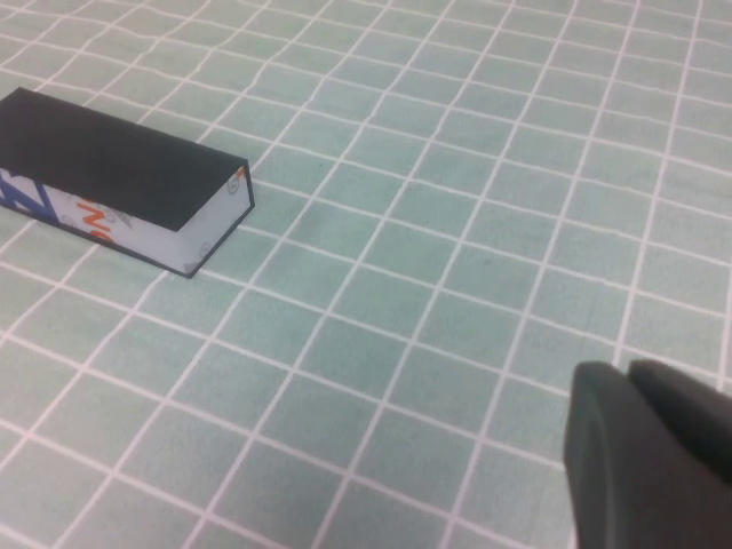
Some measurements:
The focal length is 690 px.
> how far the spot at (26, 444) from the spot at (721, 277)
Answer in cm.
38.4 cm
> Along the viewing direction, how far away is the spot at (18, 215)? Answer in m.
0.440 m
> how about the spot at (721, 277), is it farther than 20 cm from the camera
yes
